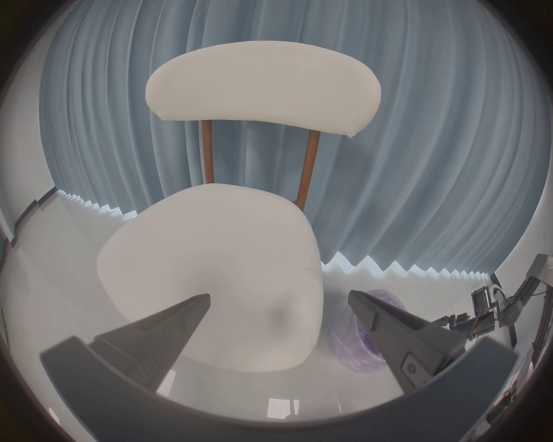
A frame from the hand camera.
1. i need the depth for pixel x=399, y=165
Roughly 42.2 centimetres from the viewpoint.
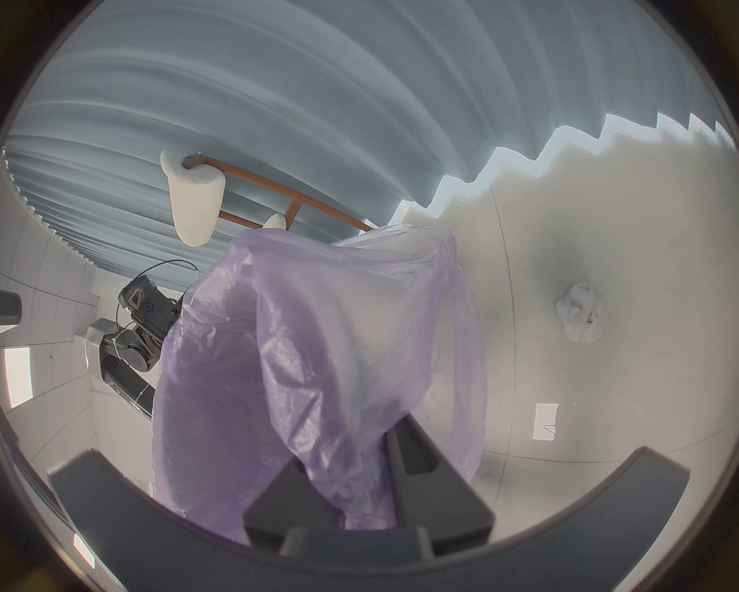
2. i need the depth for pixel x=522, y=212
Roughly 40.6 centimetres from the viewpoint.
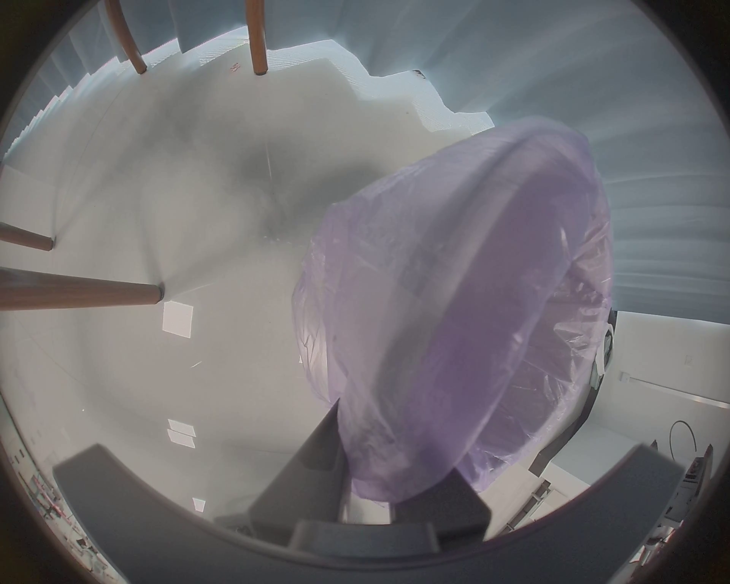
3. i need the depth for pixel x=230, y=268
Roughly 23.6 centimetres from the viewpoint.
